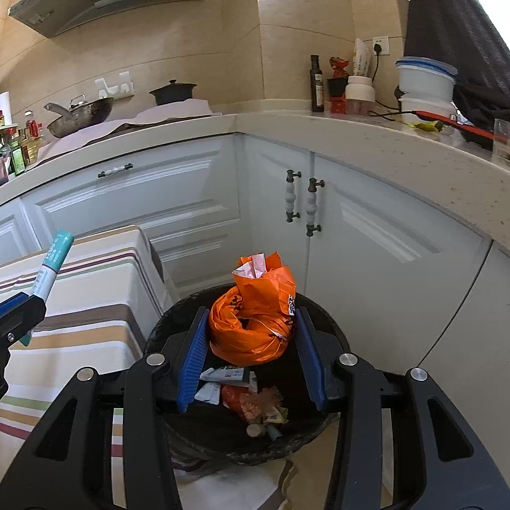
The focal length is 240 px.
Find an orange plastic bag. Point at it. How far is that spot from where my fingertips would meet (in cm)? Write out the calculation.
Where the fingertips would meet: pixel (255, 320), depth ≈ 12.9 cm
Orange plastic bag: pixel (262, 297), depth ≈ 10.8 cm
Forward = object depth - fingertip depth = 10.8 - 12.9 = -2.1 cm
Right of the fingertips ≈ 0.3 cm
Down from the fingertips ≈ -1.7 cm
Total distance = sqrt(forward^2 + right^2 + down^2) = sqrt((-2.1)^2 + 0.3^2 + (-1.7)^2) = 2.7 cm
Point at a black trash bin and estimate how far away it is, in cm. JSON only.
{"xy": [212, 435], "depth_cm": 28.4}
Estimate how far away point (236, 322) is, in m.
0.101
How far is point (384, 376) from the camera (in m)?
0.068
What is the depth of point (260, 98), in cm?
76.3
